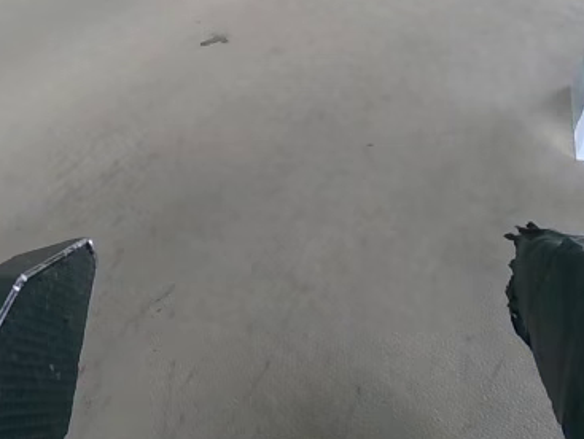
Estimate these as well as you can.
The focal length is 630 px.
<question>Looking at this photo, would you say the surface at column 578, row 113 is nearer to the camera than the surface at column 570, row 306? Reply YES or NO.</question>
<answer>NO.</answer>
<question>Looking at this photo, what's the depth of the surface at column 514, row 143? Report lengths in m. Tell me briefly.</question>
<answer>Around 0.165 m.</answer>
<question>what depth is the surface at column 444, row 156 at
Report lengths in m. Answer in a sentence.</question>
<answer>It's 0.163 m away.</answer>
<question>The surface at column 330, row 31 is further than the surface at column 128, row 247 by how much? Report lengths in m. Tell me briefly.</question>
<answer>Around 0.056 m deeper.</answer>
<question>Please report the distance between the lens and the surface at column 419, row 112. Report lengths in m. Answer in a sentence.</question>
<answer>It's roughly 0.174 m from the lens.</answer>
